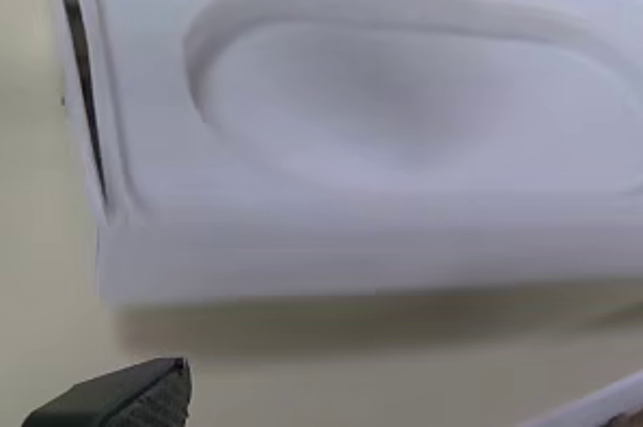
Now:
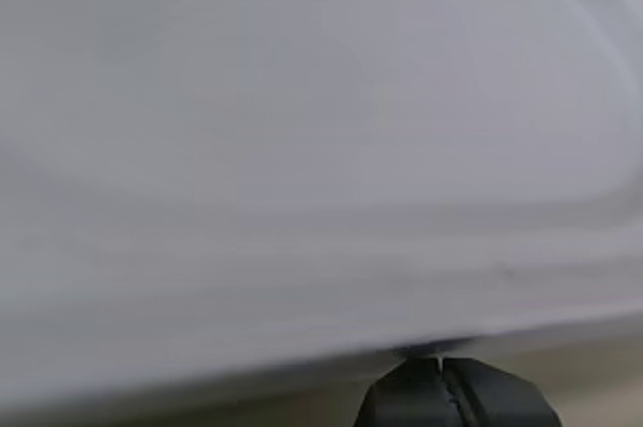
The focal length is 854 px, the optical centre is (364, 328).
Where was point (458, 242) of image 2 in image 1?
[486, 200]
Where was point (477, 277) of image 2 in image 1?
[500, 215]
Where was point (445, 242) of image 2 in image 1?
[477, 199]
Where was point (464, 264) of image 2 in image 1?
[491, 209]
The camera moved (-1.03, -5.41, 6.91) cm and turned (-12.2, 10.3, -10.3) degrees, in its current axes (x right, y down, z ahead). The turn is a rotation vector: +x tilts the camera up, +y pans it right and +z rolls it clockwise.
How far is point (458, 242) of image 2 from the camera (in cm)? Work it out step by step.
Same point in image 1: (486, 200)
Lens distortion: small
Corrected for the turn = (486, 200) rotated by (12.2, -10.3, 10.3) degrees = (373, 20)
Shift in y = 20 − 242 = -222 px
Pixels from centre = 20 − 328 = -308 px
Depth = (focal length × move down − pixels from centre × move ahead) ÷ shift = (854 × (-5.41) − (-308) × 6.91) ÷ (-222) = (-4620.14 − (-2128.28)) ÷ (-222) = -2491.86 ÷ (-222) = 11.2 cm
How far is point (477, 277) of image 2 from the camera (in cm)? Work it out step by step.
Same point in image 1: (500, 215)
Lens distortion: small
Corrected for the turn = (500, 215) rotated by (12.2, -10.3, 10.3) degrees = (384, 39)
Shift in y = 39 − 277 = -238 px
Pixels from centre = 39 − 328 = -289 px
Depth = (focal length × move down − pixels from centre × move ahead) ÷ shift = (854 × (-5.41) − (-289) × 6.91) ÷ (-238) = (-4620.14 − (-1996.99)) ÷ (-238) = -2623.15 ÷ (-238) = 11.0 cm
